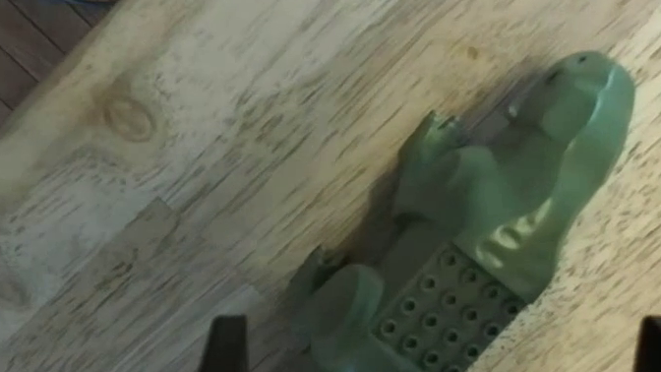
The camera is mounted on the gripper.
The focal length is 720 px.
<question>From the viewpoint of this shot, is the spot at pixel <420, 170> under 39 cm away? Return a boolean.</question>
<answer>True</answer>
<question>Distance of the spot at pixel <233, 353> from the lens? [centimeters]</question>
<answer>13.4 cm.</answer>
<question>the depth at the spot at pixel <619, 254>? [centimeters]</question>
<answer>25.3 cm.</answer>
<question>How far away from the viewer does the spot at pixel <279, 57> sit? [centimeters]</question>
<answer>21.6 cm.</answer>
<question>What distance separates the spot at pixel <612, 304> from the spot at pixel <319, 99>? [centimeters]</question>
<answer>13.0 cm.</answer>
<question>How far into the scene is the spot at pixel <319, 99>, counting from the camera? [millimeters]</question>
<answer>221 mm.</answer>
